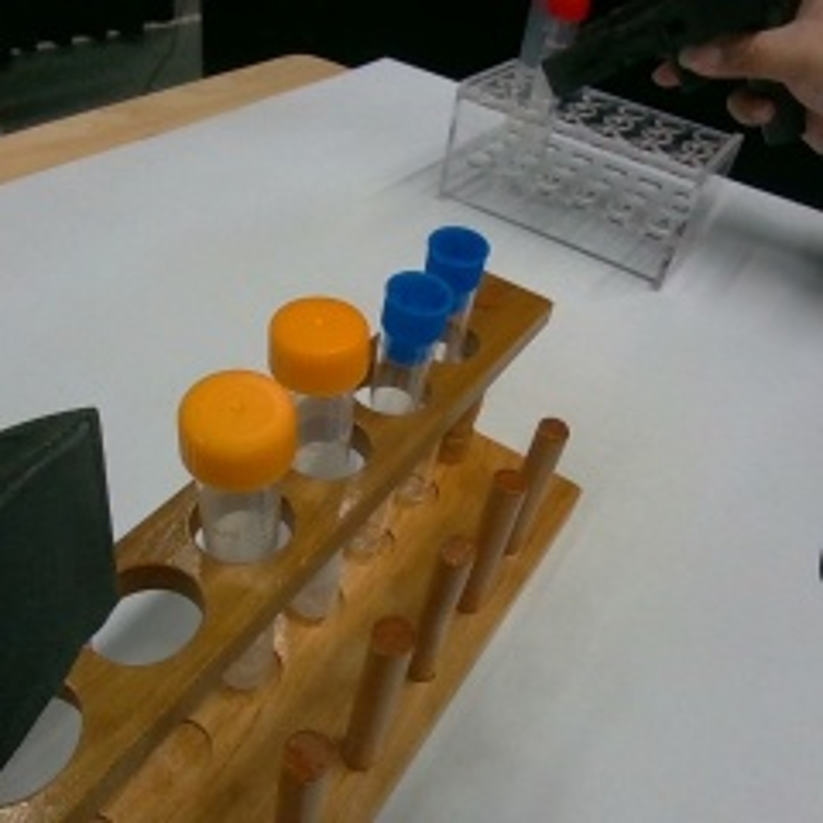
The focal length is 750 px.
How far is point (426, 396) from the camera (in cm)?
20.3
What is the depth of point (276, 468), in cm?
13.9
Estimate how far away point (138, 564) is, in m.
0.15
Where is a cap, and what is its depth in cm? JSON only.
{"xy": [238, 416], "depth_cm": 13.2}
